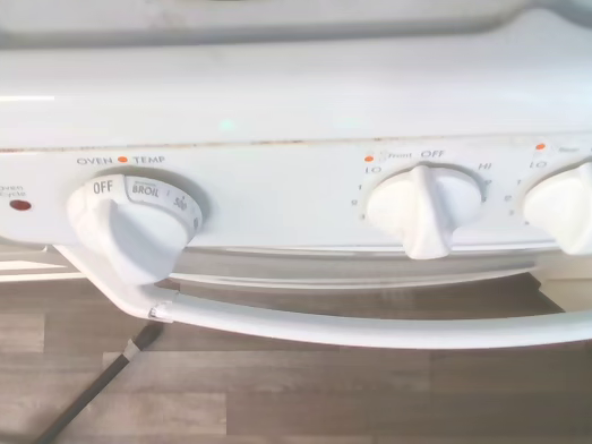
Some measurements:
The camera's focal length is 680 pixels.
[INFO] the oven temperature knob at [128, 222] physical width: 0.053m
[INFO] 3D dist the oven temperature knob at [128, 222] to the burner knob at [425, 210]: 0.126m
